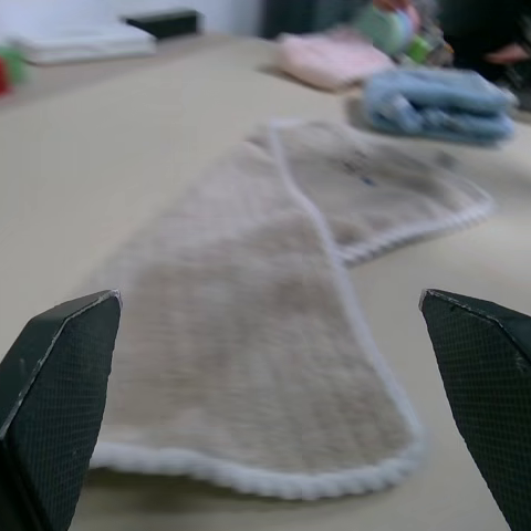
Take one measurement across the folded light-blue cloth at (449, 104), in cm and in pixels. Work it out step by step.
Actual size ≈ 16.0 cm
Endpoints: (362, 94), (511, 112)
Size in the image = √((511 - 362)² + (112 - 94)²) = 150 px
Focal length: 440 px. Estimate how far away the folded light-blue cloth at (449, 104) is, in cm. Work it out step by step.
Distance from the camera = focal length · actual size / size in the image = 440 · 16.0 / 150 = 46.9 cm
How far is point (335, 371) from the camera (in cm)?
19.7
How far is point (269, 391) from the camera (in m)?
0.185
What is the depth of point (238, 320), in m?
0.215
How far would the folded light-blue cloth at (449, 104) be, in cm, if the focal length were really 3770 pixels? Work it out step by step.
Distance from the camera = focal length · actual size / size in the image = 3770 · 16.0 / 150 = 402.1 cm
